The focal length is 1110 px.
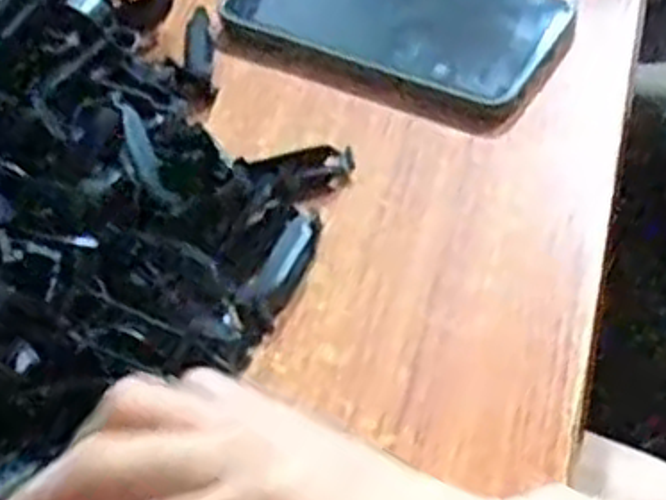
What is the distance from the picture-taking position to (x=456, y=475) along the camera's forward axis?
39.0 cm

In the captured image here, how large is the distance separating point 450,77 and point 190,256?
0.150 metres

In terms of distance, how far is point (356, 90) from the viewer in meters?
0.515

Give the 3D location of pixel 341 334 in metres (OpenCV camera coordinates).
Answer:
(0.004, 0.033, 0.434)

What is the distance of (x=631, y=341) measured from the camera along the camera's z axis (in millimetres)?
890

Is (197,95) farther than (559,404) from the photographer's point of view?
Yes

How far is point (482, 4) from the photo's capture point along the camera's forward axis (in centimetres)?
51.7

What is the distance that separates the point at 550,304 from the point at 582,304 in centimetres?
1.3

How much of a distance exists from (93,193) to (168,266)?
0.041 metres

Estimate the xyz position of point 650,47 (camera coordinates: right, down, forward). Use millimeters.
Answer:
(368, -235, 1276)

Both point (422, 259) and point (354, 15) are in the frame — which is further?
point (354, 15)

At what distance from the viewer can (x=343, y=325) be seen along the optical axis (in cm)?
43.6

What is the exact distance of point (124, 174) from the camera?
0.443 meters

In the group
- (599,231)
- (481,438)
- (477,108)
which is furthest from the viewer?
(477,108)

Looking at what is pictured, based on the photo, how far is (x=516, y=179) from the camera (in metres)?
0.469

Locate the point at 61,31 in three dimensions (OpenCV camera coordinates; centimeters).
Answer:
(-12.8, -10.3, 53.8)

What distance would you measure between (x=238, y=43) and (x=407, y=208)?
0.459 feet

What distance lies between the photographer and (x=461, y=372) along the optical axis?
0.415 meters

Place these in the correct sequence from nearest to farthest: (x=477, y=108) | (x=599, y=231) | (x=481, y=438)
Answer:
(x=481, y=438)
(x=599, y=231)
(x=477, y=108)

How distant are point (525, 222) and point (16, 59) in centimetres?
24.5

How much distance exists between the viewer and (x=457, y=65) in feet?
1.648

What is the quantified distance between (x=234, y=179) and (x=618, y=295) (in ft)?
1.704

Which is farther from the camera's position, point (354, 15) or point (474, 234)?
point (354, 15)
